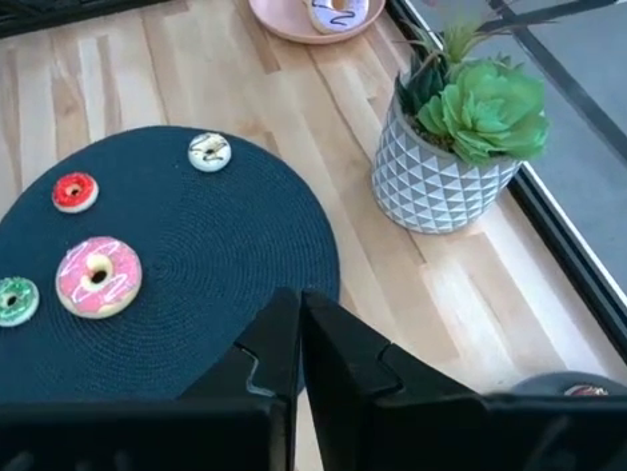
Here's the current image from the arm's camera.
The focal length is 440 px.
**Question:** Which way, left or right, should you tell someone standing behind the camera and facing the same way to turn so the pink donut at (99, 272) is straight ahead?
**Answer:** left

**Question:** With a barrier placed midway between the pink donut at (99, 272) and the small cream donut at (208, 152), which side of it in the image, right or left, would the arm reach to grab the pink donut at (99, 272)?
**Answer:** left

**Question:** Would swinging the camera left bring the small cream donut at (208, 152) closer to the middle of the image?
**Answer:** yes

